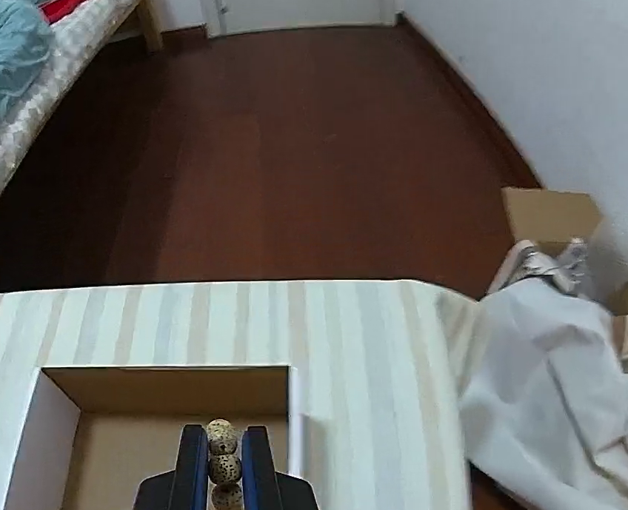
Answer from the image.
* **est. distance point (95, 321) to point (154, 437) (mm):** 135
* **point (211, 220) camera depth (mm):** 1130
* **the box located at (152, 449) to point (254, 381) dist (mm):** 100
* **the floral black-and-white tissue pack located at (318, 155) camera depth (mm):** No floral black-and-white tissue pack in view.
